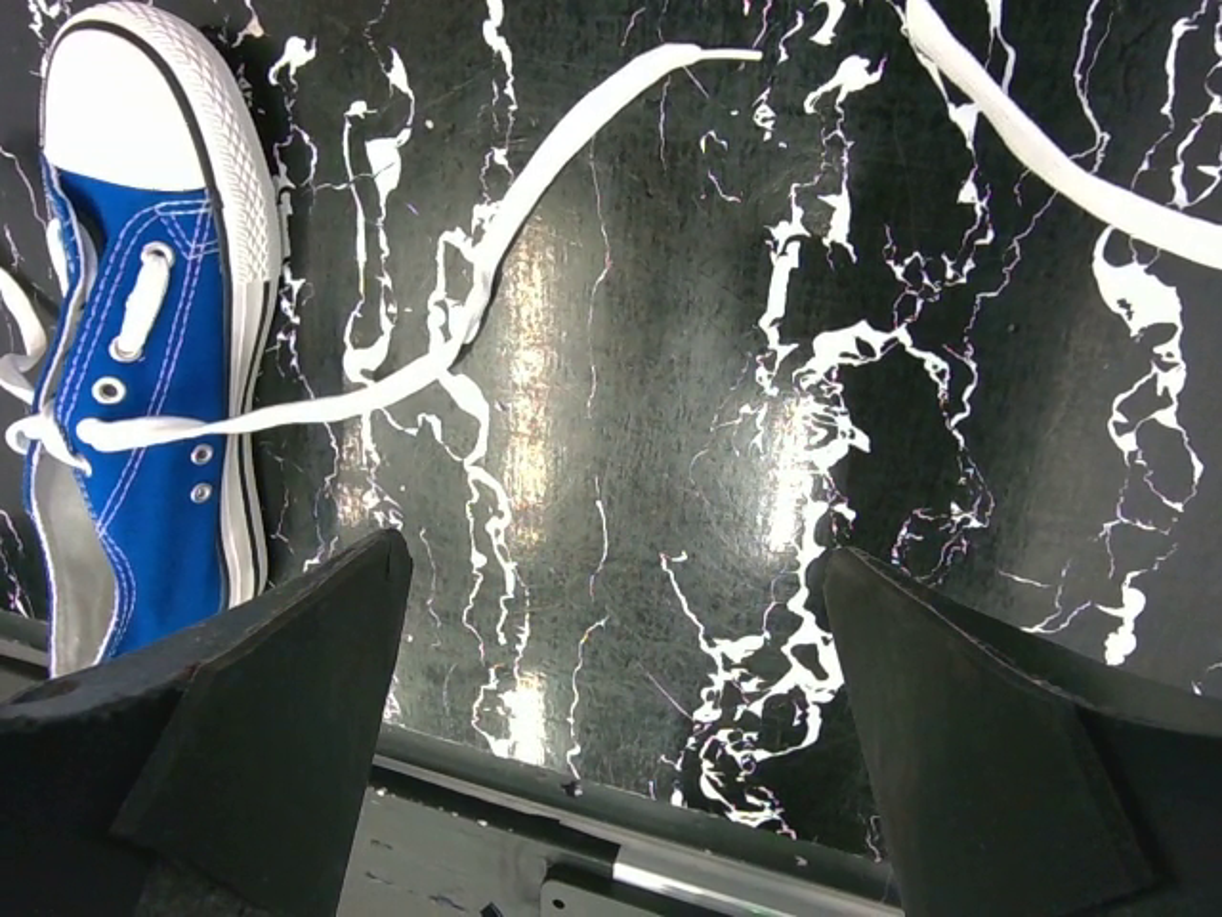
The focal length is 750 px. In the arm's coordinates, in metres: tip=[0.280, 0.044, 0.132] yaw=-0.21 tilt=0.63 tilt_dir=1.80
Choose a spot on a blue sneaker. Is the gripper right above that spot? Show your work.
Blue sneaker: pixel (163, 234)
Where the gripper would land: (718, 419)
Gap right in the picture ≈ -0.181 m
Gap up in the picture ≈ 0.065 m
Picture right, in the arm's axes = (cos(yaw), sin(yaw)) = (cos(-0.21), sin(-0.21)) = (0.978, -0.208)
Picture up, in the arm's axes = (-sin(yaw), cos(yaw)) = (0.208, 0.978)
Move = gap right * picture right + gap up * picture up = -0.181 * (0.978, -0.208) + 0.065 * (0.208, 0.978) = (-0.163, 0.101) m
Target = tip + move = (0.280, 0.044) + (-0.163, 0.101) = (0.117, 0.145) m
Distance to move = sqrt((-0.163)^2 + 0.101^2) = 0.192 m
Lined up (within 0.02 m)? 0.192 >= 0.02, so no
